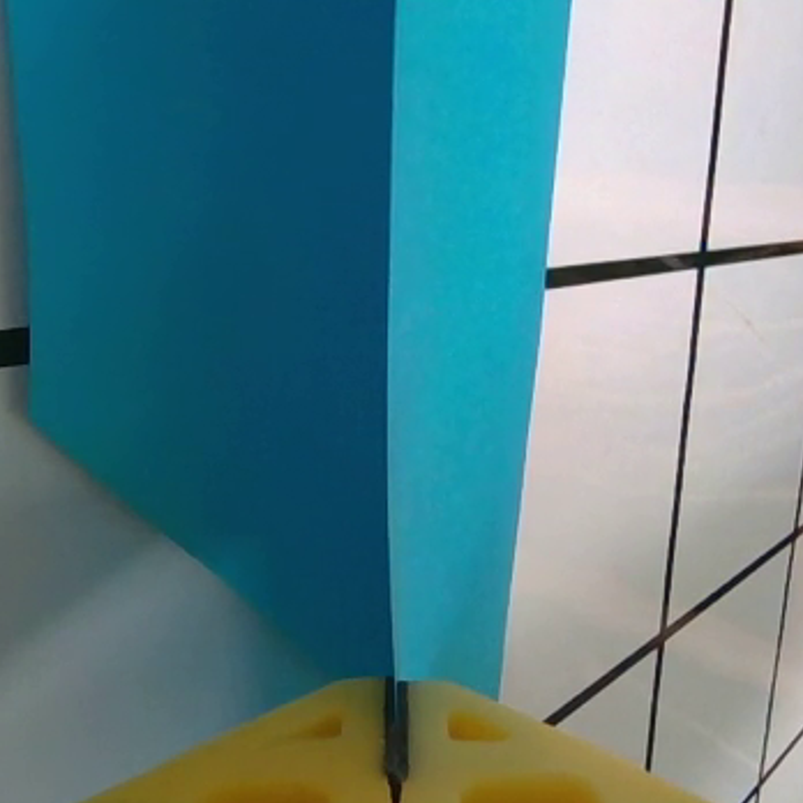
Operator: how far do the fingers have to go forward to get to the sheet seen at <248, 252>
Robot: 1 cm
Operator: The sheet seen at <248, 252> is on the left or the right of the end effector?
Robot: left
